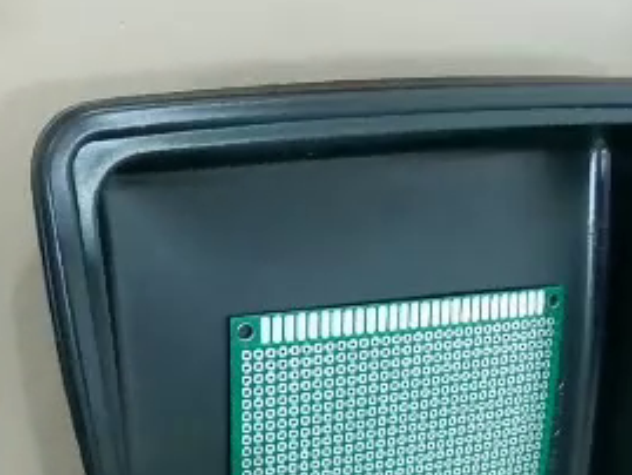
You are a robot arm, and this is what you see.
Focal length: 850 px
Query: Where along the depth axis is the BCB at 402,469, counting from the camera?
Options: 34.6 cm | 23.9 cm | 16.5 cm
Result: 16.5 cm
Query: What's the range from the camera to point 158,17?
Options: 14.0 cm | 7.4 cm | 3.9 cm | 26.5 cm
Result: 14.0 cm
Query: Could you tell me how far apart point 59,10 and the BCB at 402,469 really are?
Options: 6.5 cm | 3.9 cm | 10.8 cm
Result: 10.8 cm
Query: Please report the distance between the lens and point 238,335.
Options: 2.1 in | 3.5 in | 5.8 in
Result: 5.8 in
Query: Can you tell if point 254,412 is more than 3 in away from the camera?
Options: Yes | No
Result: Yes
